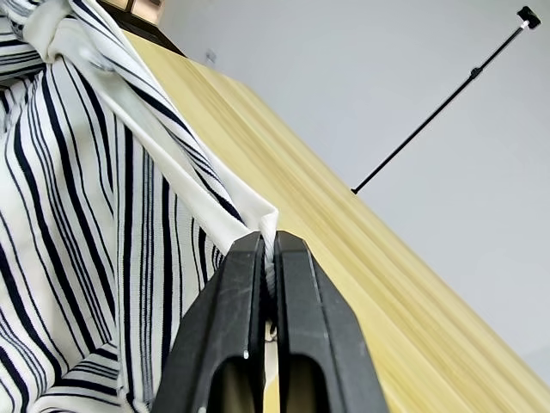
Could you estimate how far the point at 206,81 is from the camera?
71.9 cm

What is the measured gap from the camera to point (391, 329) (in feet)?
1.258

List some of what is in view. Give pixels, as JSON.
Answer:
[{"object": "thin black stand", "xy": [440, 108]}]

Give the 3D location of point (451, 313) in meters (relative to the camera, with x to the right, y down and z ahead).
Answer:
(0.389, 0.202, 0.571)

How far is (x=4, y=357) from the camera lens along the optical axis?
0.138m

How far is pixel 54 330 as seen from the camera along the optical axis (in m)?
0.162

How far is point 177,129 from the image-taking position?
0.407 ft

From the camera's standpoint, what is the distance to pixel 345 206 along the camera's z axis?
664 mm

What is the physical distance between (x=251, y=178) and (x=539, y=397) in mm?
764

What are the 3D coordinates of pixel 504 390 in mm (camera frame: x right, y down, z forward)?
(420, 307, 464)

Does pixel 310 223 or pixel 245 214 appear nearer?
pixel 245 214

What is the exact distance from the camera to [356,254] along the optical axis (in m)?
0.497

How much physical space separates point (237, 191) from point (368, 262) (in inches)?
17.49

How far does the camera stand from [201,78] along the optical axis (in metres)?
0.700

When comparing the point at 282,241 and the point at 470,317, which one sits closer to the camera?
the point at 282,241

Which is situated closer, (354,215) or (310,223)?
(310,223)

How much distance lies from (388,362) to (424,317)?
0.197 metres

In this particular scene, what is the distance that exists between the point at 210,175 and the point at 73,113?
121mm
